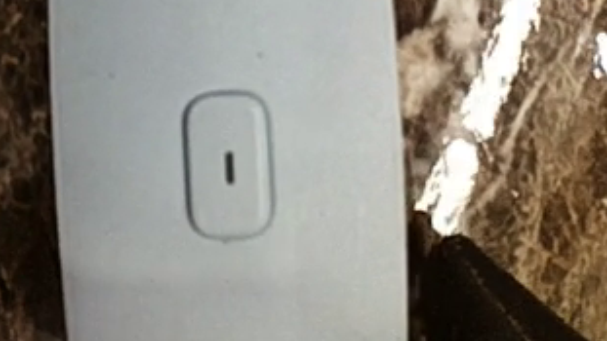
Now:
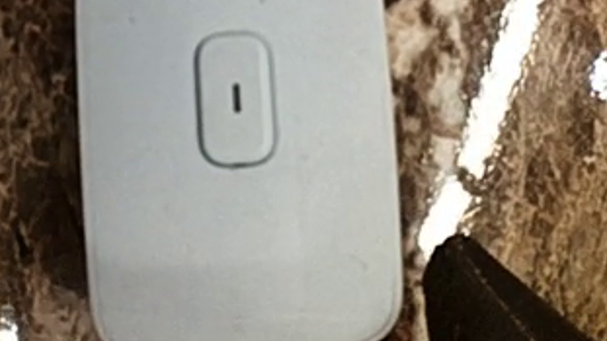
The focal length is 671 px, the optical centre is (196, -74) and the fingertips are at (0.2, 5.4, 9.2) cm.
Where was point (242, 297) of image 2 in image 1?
out of view
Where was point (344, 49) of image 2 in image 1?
[351, 110]
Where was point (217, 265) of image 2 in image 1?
[207, 338]
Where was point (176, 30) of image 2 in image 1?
[162, 87]
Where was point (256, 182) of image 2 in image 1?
[250, 255]
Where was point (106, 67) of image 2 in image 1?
[83, 126]
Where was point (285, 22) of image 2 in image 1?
[285, 80]
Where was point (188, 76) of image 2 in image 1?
[175, 141]
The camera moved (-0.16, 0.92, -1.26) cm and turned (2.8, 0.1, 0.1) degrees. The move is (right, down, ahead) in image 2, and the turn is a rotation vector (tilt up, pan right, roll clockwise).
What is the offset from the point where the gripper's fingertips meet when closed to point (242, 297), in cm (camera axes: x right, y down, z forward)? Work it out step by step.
Same point in image 1: out of view, so can't triangulate
Depth ≈ 8.1 cm
Right of the camera ≈ 0.6 cm
Down from the camera ≈ 5.0 cm
Offset = (right, down, depth) − fingertips = (0.6, 5.0, 8.1) − (0.2, 5.4, 9.2) = (0.4, -0.4, -1.1) cm
Would closing now pinch that exact spot? yes
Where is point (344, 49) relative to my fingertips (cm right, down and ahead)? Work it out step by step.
Same point in image 1: (351, 110)
Lens distortion: small
Corrected for the turn = (351, 110) rotated by (-2.8, -0.1, -0.1) degrees = (352, 145)
Shift in y = 145 − 49 = 96 px
Pixels from centre = 145 − (-74) = 219 px
Depth = (focal length × move down − pixels from centre × move ahead) / shift = (671 × 0.92 − 219 × (-1.26)) / 96 = (617.32 − (-275.94)) / 96 = 893.26 / 96 = 9.3 cm
Right of the camera = (x − centre x) × depth / focal length = (344 − 196) × 9.3 / 671 = 2.1 cm
Down from the camera = (y − centre y) × depth / focal length = (49 − (-74)) × 9.3 / 671 = 1.7 cm
Offset = (right, down, depth) − fingertips = (2.1, 1.7, 9.3) − (0.2, 5.4, 9.2) = (1.9, -3.7, 0.1) cm
Would closing now pinch that exact spot? no
